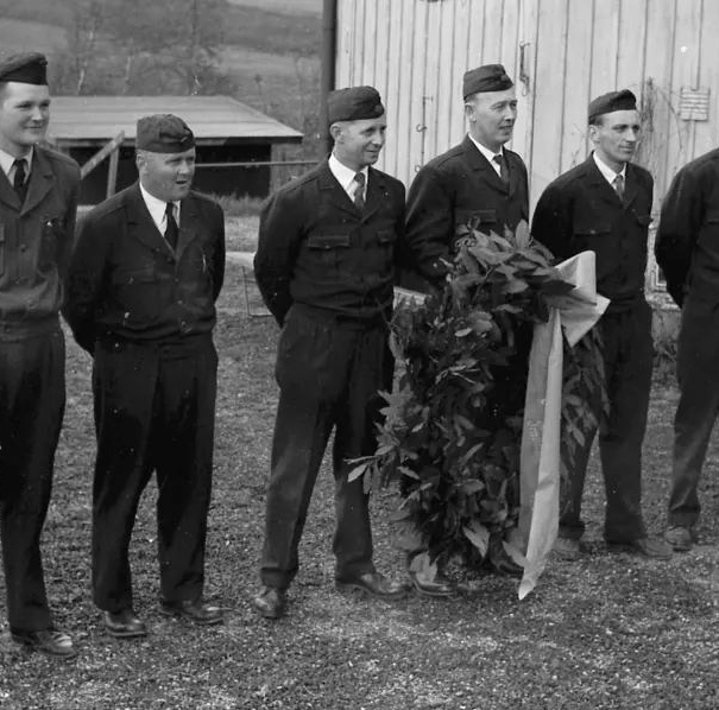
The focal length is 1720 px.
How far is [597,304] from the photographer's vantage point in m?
5.97

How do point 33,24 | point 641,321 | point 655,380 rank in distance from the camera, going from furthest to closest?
point 33,24 > point 655,380 > point 641,321

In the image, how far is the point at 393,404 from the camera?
19.1ft

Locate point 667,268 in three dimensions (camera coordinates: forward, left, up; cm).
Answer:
(681, -123, 34)

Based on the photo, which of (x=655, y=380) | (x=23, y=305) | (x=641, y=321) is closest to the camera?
(x=23, y=305)

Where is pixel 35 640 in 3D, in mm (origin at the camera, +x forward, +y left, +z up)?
(5455, 1010, -890)

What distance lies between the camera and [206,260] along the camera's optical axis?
18.1ft

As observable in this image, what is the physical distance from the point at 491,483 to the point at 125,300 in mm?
1496

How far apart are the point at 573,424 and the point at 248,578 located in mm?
1298

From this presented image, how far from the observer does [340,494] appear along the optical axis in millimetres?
6028

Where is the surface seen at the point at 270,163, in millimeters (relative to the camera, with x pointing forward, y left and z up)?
(15740, 817, 1760)

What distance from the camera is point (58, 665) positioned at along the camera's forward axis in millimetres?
5348

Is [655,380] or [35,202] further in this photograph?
[655,380]

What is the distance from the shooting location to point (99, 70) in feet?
80.7

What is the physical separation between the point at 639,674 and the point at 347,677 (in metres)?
0.91

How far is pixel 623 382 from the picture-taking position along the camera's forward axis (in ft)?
21.4

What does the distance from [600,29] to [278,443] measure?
14.9 ft

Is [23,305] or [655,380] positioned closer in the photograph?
[23,305]

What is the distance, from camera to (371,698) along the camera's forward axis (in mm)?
5136

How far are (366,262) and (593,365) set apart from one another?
940mm

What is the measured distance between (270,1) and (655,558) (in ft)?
70.4

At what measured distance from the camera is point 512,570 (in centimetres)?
624
